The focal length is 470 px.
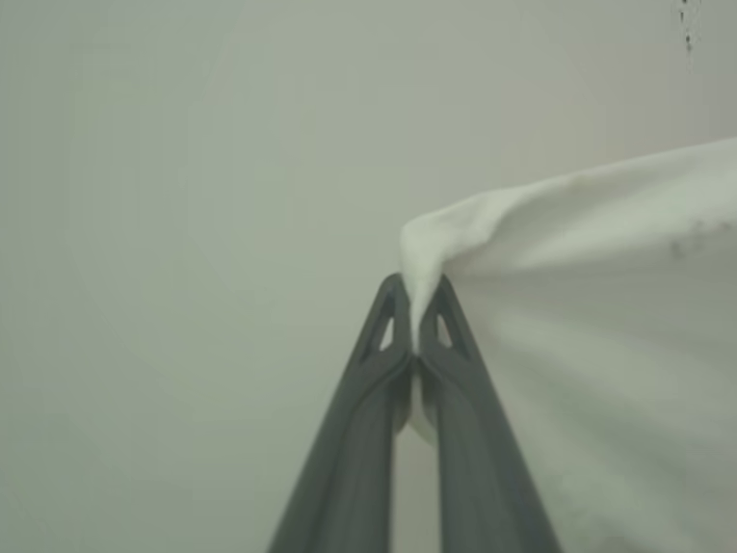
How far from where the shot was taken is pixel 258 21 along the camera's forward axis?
37.9 cm

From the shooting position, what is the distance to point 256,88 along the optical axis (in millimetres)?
389

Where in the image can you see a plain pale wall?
(113, 162)

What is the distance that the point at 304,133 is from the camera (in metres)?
0.407

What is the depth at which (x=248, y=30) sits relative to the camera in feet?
1.243

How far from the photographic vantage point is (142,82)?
1.333ft

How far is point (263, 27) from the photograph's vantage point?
380mm

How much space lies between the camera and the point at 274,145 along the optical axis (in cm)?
40.4
